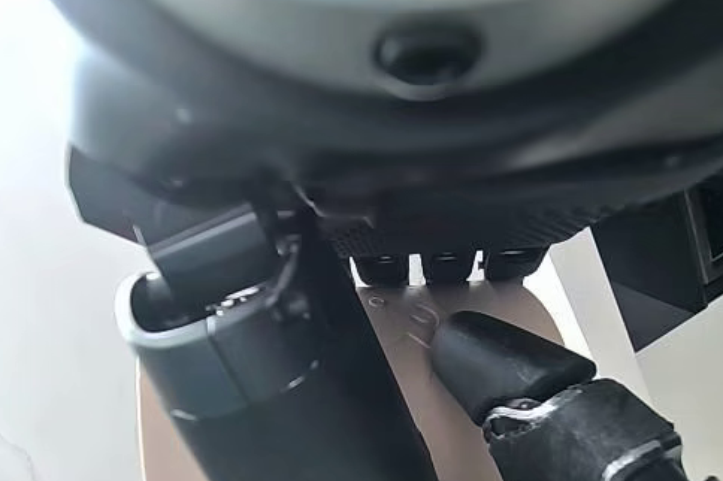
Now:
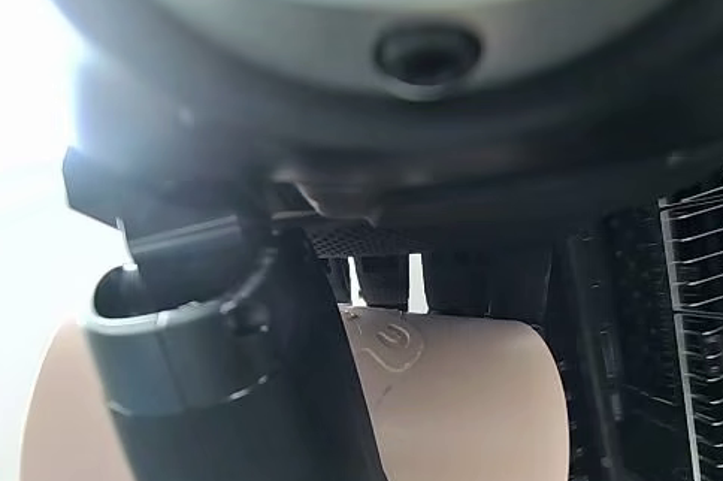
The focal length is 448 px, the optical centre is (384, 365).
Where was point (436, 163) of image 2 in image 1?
on the gripper
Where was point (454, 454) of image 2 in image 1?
out of view
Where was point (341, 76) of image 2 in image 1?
on the gripper
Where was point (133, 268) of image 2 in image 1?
on the gripper
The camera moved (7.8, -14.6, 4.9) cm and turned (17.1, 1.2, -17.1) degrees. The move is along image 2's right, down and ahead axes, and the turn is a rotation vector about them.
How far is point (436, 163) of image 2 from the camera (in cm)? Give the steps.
Match in image 1: it moves with the camera, so can't triangulate
Depth ≈ 4.8 cm
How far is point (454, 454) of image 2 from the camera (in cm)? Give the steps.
Match in image 1: out of view, so can't triangulate
Depth ≈ 9.7 cm
